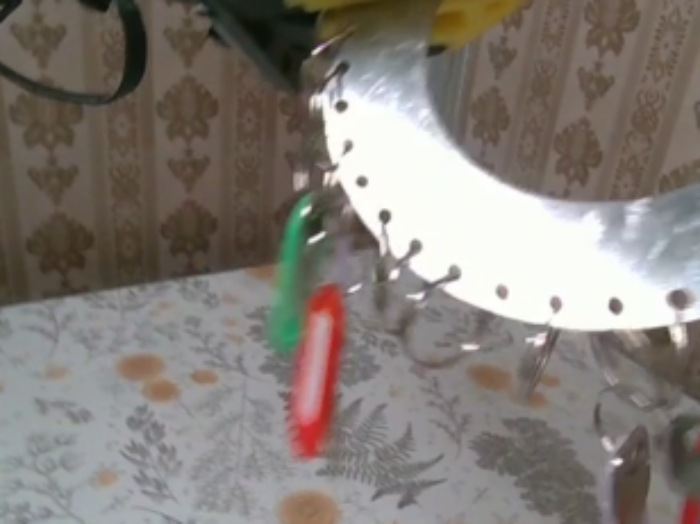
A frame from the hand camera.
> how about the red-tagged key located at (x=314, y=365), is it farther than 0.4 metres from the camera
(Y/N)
N.
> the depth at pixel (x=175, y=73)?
0.750 metres.
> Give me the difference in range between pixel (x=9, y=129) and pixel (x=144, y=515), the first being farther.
0.240 metres.
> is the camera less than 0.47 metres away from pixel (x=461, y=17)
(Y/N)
Y.
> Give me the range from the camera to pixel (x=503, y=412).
0.588 metres.
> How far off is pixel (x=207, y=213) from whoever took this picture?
0.833 metres.
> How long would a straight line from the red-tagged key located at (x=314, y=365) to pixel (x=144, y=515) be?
0.328 metres.
